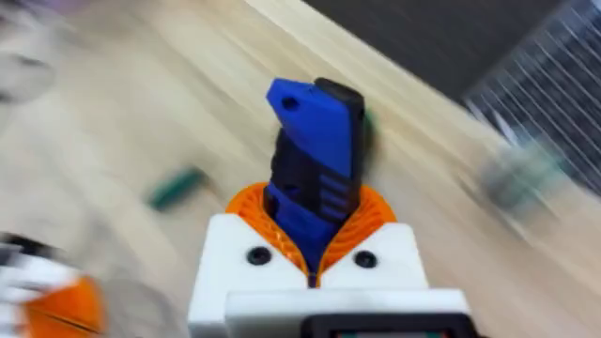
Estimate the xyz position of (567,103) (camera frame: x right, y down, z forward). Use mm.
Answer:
(1023, -235, 1333)

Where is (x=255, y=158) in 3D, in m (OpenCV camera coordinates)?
(-0.080, -0.010, 0.562)

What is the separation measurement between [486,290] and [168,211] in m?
0.474

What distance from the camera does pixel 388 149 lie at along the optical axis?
569mm

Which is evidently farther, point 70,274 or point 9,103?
point 9,103

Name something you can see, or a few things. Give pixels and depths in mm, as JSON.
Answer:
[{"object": "blue screwdriver", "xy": [315, 141], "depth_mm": 156}]

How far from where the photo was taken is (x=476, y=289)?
47.7 centimetres

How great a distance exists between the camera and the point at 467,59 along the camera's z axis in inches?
62.31

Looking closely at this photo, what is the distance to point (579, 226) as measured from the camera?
0.514 meters

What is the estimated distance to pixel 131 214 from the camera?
51.9 cm

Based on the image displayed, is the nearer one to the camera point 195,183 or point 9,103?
point 195,183

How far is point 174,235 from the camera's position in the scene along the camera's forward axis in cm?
50.7

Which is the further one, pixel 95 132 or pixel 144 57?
pixel 144 57

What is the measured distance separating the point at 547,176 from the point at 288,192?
43.6 centimetres

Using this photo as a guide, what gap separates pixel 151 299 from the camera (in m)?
0.469

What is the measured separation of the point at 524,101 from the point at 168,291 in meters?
1.547

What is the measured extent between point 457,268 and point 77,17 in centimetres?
83.7

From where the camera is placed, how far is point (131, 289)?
1.557 feet
